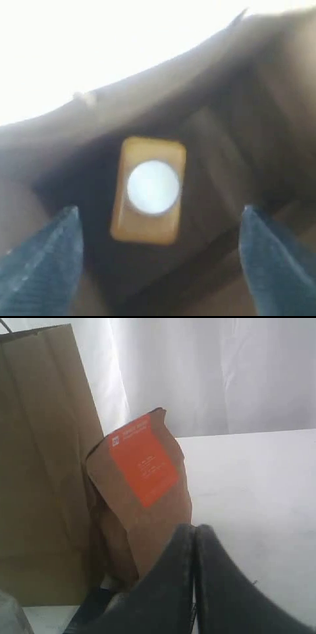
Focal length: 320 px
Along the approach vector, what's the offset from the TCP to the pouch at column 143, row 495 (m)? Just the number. 0.201
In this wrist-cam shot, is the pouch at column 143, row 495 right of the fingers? no
